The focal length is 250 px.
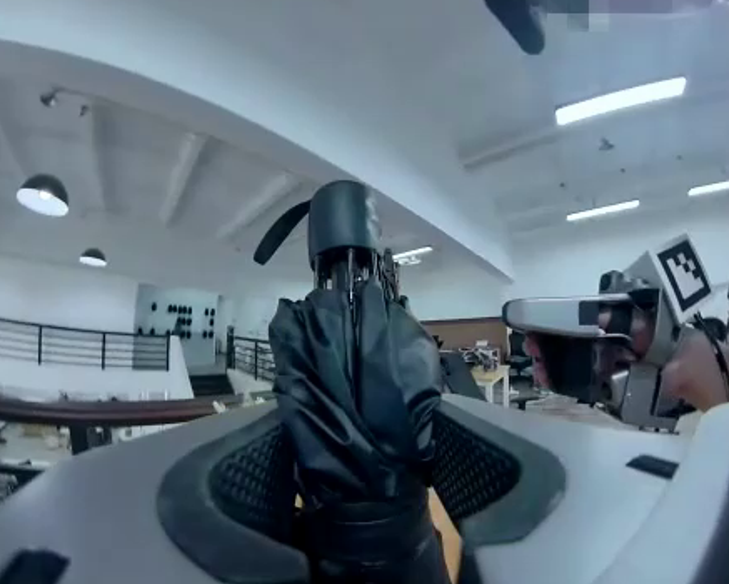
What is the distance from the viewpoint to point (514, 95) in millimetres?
2254

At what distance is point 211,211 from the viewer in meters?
4.907

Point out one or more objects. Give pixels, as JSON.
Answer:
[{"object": "umbrella", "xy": [354, 391]}]

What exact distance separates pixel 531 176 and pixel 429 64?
283.3 centimetres

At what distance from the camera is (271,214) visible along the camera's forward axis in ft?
17.076

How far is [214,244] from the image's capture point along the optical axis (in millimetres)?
6165

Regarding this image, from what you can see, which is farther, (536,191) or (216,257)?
(216,257)

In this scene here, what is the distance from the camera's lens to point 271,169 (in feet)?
12.249

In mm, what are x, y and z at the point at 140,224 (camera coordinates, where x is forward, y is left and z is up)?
(4676, 5349, 1567)

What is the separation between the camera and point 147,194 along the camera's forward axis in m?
3.893

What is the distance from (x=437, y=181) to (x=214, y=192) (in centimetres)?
413.9

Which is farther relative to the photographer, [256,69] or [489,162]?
[489,162]

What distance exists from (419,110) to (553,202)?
379.6cm

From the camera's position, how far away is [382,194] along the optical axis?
1770 mm

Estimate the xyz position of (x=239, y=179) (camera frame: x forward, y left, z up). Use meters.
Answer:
(3.917, 2.212, 1.988)

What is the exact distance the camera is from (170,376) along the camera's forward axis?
470.1cm

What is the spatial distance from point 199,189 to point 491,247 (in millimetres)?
5498

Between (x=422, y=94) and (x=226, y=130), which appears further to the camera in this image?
(x=422, y=94)
